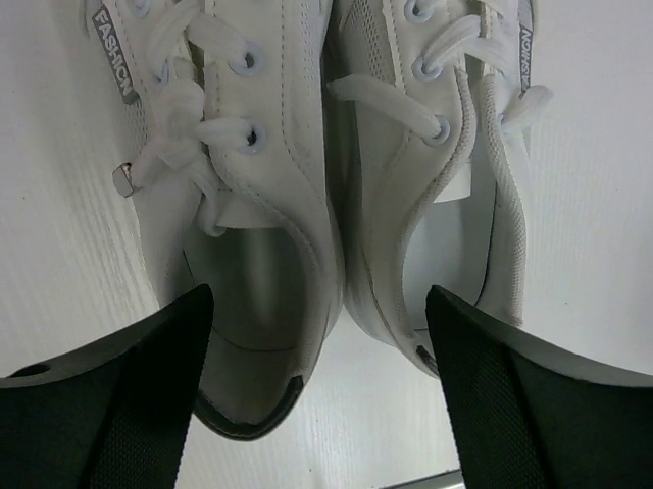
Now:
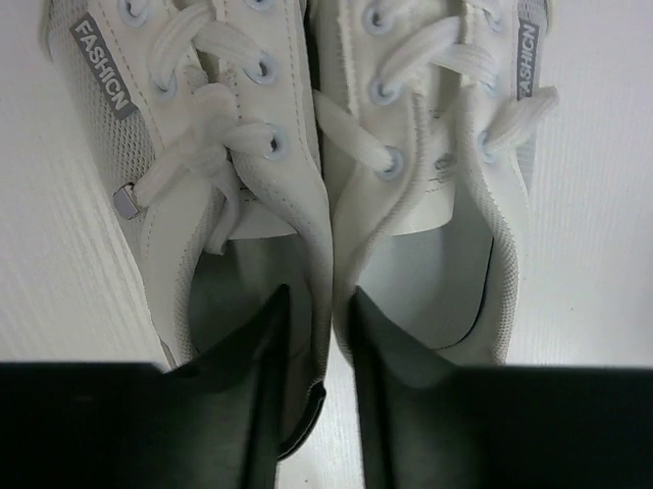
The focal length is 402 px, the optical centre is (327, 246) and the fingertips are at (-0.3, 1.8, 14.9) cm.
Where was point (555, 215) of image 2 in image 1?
[549, 211]
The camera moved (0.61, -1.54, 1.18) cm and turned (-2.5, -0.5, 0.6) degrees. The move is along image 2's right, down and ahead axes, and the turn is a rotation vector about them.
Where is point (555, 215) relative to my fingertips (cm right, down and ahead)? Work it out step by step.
Match in image 1: (549, 211)
Lens distortion: small
Without the rotation = (549, 211) rotated by (2.5, 0.5, -0.6) degrees = (554, 191)
Disparity in y = 191 - 215 = -24 px
Pixels from centre = 191 - 246 = -55 px
Depth = (focal length * move down - pixels from centre * move ahead) / disparity = (402 * (-1.54) - (-55) * 1.18) / (-24) = (-619.08 - (-64.9)) / (-24) = -554.18 / (-24) = 23.1 cm
Right of the camera = (x - centre x) * depth / focal length = (555 - 327) * 23.1 / 402 = 13.1 cm
Down from the camera = (y - centre y) * depth / focal length = (215 - 246) * 23.1 / 402 = -1.8 cm
Offset = (right, down, depth) - fingertips = (13.1, -1.8, 23.1) - (-0.3, 1.8, 14.9) = (13.4, -3.6, 8.2) cm
If I closed now, would that point be between the fingertips? no
